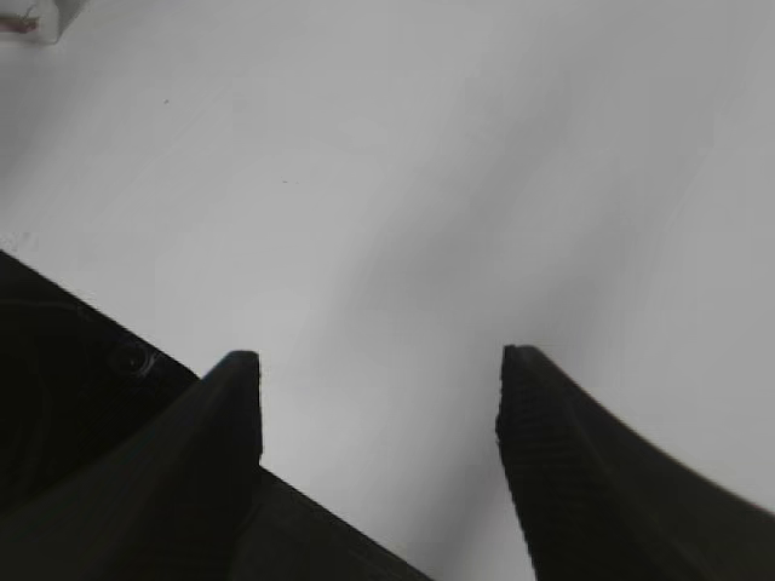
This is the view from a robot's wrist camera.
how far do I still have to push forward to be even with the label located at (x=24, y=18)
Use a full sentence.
Counting only the direction the gripper points, the label located at (x=24, y=18) is ahead of the jaw tips by 32.2 cm.
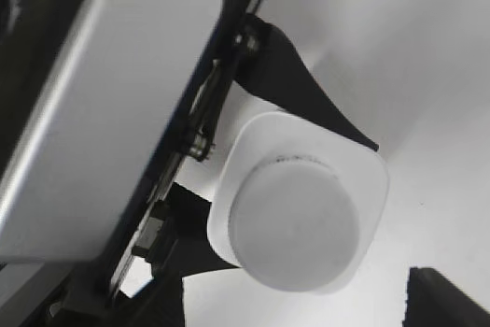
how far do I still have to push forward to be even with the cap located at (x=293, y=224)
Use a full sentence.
Counting only the direction the gripper points, the cap located at (x=293, y=224) is ahead of the jaw tips by 2.6 cm.
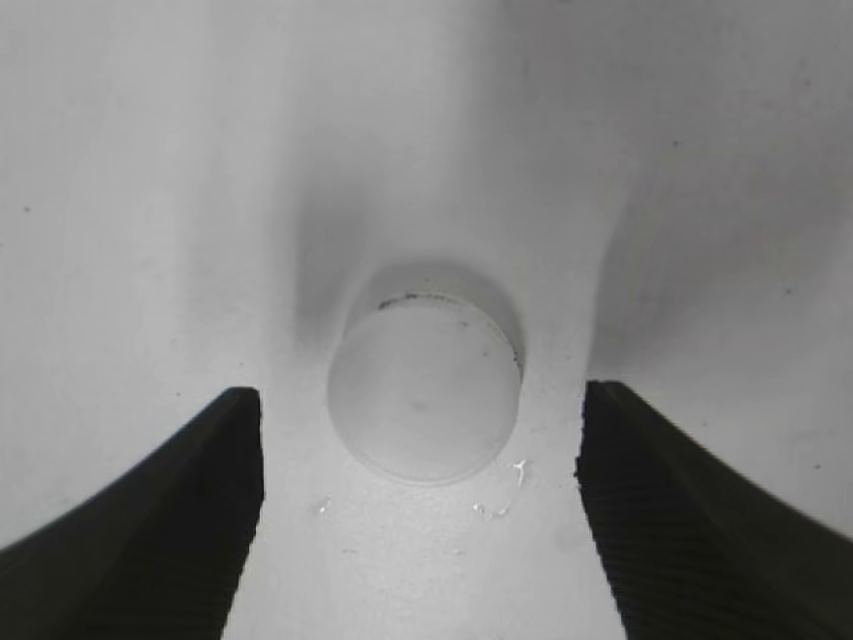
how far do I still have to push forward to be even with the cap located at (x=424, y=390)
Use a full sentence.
Counting only the direction the gripper points, the cap located at (x=424, y=390) is ahead of the jaw tips by 2.4 cm.
